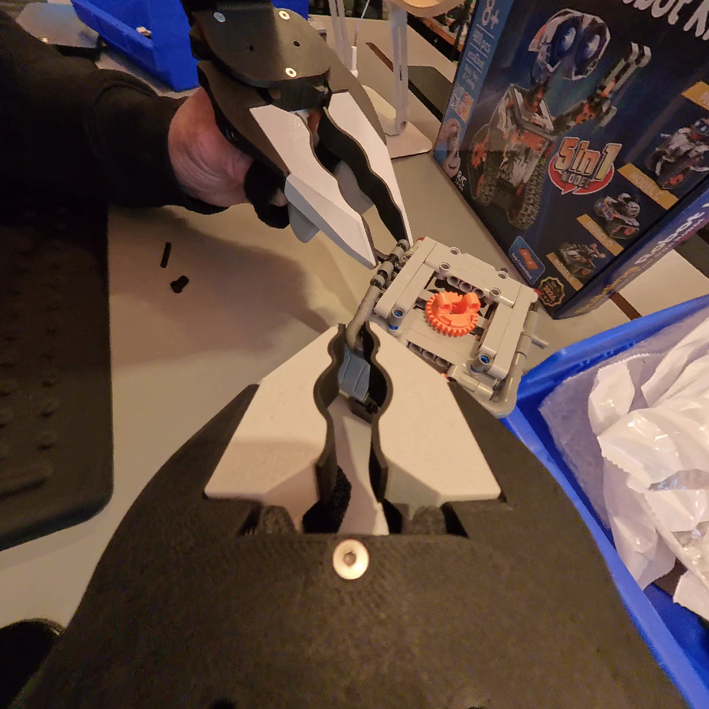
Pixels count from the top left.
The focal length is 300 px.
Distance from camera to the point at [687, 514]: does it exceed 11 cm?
yes
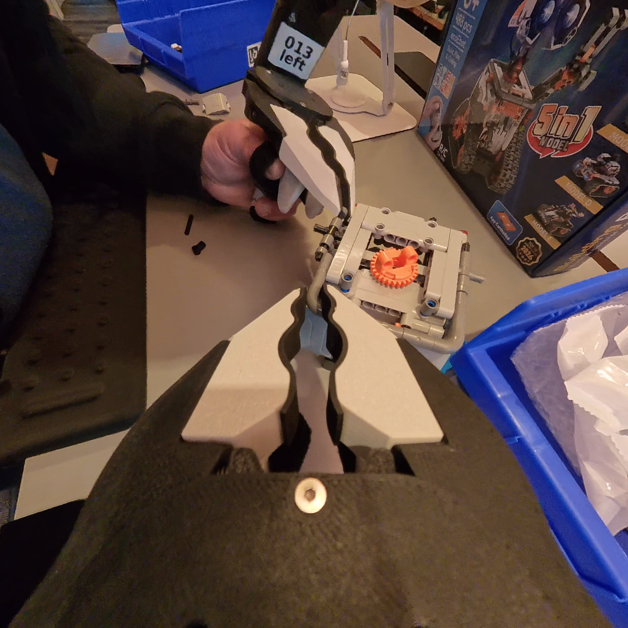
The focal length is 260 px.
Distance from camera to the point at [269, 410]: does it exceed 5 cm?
yes
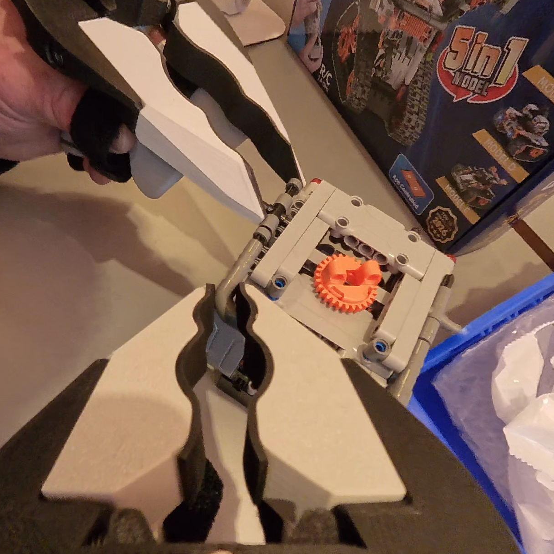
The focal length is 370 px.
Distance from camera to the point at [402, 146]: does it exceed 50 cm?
no
